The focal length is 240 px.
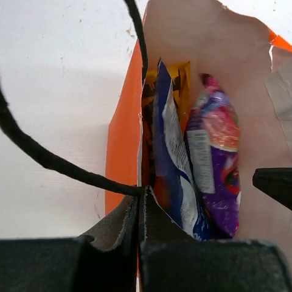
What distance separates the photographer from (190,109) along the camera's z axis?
23.7cm

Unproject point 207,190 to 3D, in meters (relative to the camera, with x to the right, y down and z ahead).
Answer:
(0.058, 0.042, 0.223)

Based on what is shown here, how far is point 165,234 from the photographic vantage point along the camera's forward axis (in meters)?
0.079

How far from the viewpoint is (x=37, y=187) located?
371 millimetres

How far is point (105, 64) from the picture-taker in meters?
0.443

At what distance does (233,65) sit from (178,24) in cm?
6.8

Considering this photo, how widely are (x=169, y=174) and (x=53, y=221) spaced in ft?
0.845

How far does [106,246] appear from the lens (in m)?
0.066

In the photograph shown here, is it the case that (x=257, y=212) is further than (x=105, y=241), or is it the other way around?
(x=257, y=212)

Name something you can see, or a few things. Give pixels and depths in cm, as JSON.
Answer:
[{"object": "purple packet", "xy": [218, 158], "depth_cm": 21.9}, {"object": "yellow packet", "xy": [177, 73], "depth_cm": 22.3}, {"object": "blue packet", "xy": [170, 164], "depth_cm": 18.3}]

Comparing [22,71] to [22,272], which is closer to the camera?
[22,272]

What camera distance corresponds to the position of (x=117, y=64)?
1.467 feet

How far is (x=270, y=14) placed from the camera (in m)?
0.541

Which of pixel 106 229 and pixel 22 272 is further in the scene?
pixel 106 229

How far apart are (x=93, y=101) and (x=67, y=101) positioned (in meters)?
0.044

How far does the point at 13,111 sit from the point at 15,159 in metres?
0.081

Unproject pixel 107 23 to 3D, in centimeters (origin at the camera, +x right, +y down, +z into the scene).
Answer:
(-7.4, -24.1, 46.7)

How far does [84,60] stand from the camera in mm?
439
